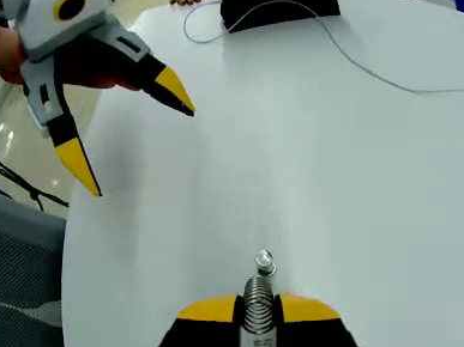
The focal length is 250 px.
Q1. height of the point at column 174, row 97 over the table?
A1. 0.086 m

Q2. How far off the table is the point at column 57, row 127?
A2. 0.128 m

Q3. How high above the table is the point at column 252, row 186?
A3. 0.000 m

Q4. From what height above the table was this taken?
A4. 0.227 m

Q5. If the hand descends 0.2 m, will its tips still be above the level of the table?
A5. no

